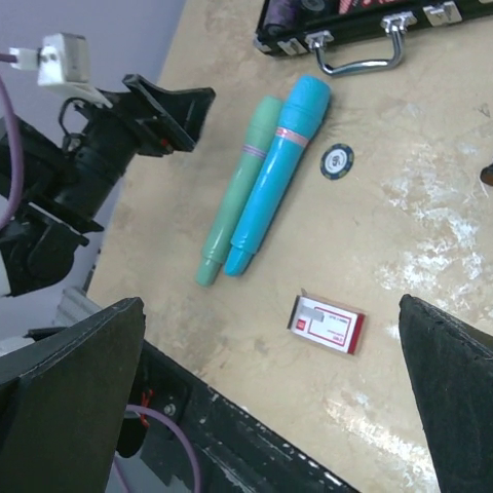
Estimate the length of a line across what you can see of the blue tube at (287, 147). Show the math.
Physical size ≈ 23.1 cm
Edge pixels: (233, 276), (317, 79)
Size in the image = √((317 - 233)² + (276 - 79)²) = 214 px
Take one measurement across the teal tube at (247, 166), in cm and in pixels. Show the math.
Physical size ≈ 23.1 cm
Edge pixels: (203, 284), (273, 98)
Size in the image = √((273 - 203)² + (284 - 98)²) = 199 px
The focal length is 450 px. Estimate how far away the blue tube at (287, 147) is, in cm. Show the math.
Depth = focal length × physical size / size in the image = 450 × 23.1 / 214 = 48.6 cm
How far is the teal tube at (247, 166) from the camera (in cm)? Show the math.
Depth = focal length × physical size / size in the image = 450 × 23.1 / 199 = 52.2 cm
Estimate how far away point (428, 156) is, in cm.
40.7
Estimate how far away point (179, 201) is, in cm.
63.9
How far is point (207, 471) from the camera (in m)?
0.48
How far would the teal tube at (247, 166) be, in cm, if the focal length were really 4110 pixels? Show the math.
Depth = focal length × physical size / size in the image = 4110 × 23.1 / 199 = 477.1 cm
